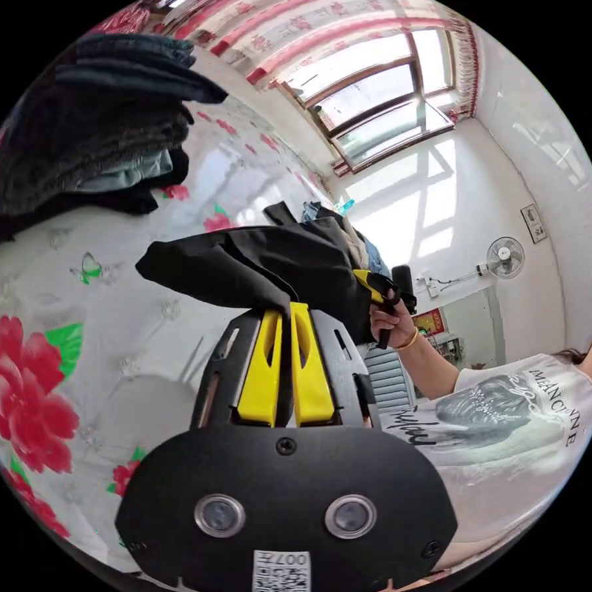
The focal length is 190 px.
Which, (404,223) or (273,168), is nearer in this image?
(273,168)

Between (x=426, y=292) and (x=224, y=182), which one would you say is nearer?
(x=224, y=182)

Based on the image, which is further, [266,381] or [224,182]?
[224,182]

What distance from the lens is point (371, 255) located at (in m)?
1.136

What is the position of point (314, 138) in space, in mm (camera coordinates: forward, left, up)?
(1675, -224, 1792)

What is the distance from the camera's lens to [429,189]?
69.47 inches

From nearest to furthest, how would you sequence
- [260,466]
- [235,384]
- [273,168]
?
[260,466] → [235,384] → [273,168]

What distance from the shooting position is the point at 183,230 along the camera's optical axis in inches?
14.47

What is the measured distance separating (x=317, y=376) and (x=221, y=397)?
0.040 meters

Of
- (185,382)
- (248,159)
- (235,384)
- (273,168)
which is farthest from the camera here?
(273,168)

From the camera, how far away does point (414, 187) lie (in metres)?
1.868

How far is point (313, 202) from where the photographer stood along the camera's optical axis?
144.6cm

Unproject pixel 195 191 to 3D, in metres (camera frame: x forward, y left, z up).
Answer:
(0.442, 0.288, 0.307)

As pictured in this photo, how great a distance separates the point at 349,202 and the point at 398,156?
980 mm

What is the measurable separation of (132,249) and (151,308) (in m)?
0.117

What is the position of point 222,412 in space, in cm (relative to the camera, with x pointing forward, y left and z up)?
(5.6, 2.7, -4.3)

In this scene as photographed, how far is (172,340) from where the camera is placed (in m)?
0.282

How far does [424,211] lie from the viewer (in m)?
1.876

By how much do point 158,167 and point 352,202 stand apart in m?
2.466

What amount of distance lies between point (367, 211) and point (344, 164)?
0.715 metres

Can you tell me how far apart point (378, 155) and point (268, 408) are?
2829mm

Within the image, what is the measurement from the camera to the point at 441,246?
6.041 feet

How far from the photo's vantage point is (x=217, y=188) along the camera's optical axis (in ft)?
1.732
